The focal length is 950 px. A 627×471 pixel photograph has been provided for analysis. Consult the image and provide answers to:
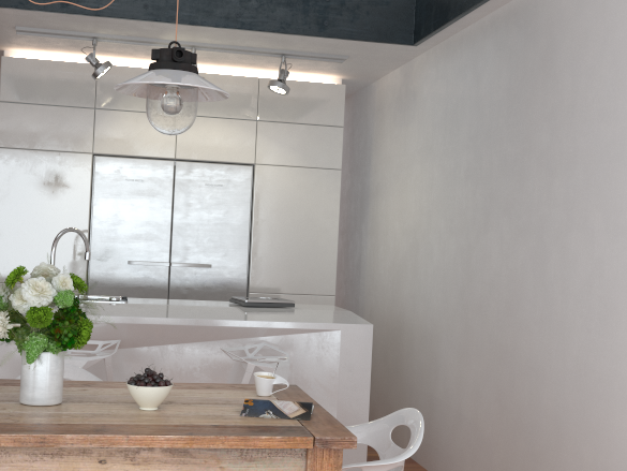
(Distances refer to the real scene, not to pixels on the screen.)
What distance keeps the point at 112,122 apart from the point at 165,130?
3677 mm

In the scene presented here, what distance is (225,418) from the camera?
113 inches

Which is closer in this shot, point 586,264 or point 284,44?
point 586,264

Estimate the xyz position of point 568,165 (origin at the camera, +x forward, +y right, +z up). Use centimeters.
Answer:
(397, 106, 29)

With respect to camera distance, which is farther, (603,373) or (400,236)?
(400,236)

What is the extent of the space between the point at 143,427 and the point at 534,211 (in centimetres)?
226

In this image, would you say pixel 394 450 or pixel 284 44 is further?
pixel 284 44

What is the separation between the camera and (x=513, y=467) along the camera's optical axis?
14.2 feet

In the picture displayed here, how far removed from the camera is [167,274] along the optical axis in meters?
6.66

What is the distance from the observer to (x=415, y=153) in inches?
238

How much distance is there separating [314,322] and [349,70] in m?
2.40

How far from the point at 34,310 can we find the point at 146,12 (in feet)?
9.61

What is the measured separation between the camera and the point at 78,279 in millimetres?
3008

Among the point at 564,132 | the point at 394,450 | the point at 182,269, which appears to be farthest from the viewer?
the point at 182,269

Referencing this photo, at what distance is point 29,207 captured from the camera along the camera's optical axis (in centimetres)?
646

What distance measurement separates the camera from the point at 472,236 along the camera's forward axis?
5.00 m

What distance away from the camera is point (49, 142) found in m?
6.49

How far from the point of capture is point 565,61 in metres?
4.05

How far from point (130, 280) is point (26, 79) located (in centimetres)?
154

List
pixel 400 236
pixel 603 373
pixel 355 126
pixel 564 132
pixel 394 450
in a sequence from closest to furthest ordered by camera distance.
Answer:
pixel 394 450 < pixel 603 373 < pixel 564 132 < pixel 400 236 < pixel 355 126

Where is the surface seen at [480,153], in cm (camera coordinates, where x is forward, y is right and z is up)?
(494, 87, 42)

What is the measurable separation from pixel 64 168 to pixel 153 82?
3.81 m

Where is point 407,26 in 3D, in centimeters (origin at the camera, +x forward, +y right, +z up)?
(572, 57, 125)
